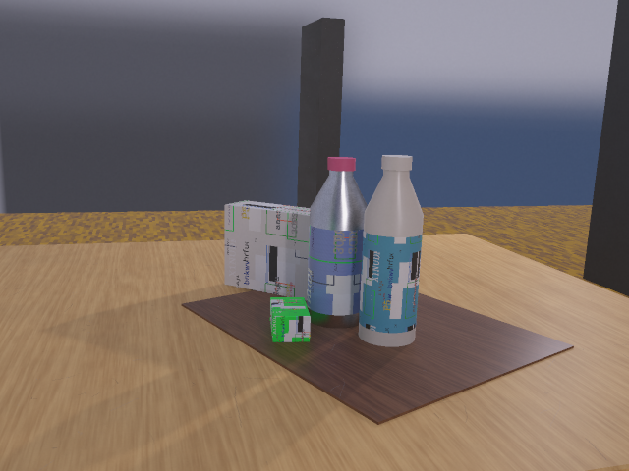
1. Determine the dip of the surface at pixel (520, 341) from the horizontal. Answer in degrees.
0 deg
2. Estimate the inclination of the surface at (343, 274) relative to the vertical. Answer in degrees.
0 deg
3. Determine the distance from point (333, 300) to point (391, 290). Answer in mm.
79 millimeters
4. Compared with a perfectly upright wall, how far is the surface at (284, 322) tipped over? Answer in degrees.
1 deg
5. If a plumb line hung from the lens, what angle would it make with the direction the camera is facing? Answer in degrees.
78 deg
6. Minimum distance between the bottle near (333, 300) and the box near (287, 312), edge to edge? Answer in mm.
5 millimeters
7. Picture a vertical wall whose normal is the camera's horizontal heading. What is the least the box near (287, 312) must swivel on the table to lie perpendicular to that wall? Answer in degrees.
7 deg
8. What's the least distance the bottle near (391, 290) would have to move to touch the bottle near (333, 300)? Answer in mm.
11 millimeters
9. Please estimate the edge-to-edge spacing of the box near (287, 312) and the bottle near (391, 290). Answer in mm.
54 millimeters
